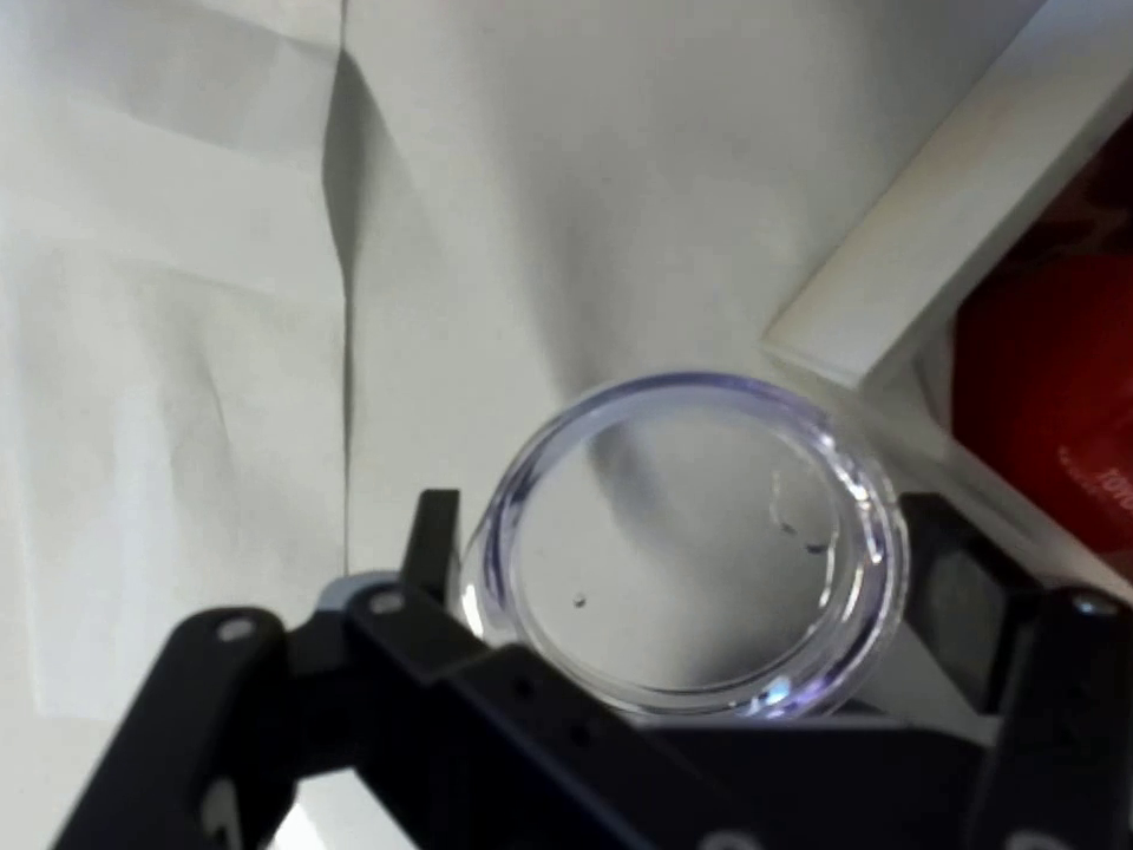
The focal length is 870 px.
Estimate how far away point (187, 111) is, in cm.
19.5
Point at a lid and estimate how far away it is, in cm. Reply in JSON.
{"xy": [694, 567], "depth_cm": 22.1}
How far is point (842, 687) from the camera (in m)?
0.17
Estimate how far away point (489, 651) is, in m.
0.10
